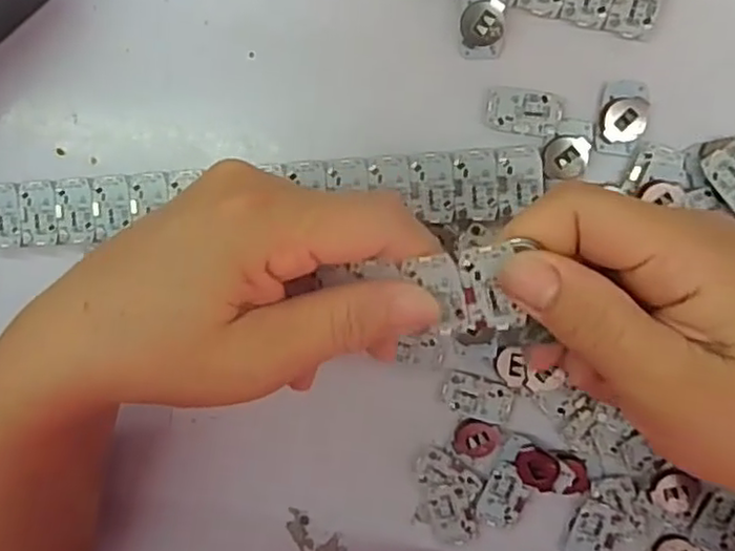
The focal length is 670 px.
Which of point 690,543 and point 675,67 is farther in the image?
point 690,543

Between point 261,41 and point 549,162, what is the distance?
134mm

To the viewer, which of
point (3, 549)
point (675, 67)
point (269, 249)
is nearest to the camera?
point (269, 249)

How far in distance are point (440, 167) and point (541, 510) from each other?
0.523 feet

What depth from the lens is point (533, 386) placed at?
12.06 inches

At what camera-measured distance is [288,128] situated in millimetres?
295

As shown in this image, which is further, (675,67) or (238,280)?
(675,67)

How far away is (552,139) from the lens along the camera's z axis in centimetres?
28.8

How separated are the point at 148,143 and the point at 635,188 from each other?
21.2 cm

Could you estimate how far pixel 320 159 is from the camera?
11.65 inches

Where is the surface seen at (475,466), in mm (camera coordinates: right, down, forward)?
(46, 84, 316)

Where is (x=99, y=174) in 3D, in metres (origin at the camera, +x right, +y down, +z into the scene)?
(-0.125, -0.047, 0.297)

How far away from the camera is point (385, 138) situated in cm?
29.3

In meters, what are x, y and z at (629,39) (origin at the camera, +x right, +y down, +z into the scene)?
(0.105, -0.097, 0.280)

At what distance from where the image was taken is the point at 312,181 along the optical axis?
0.963 feet

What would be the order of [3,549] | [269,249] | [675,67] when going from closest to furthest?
1. [269,249]
2. [3,549]
3. [675,67]

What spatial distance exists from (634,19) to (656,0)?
0.01m

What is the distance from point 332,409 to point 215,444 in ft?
0.19

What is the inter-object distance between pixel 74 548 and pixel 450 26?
28.0cm

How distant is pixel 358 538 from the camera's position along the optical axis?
1.081ft

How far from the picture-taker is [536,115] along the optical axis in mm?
286

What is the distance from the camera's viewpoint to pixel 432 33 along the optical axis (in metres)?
0.28
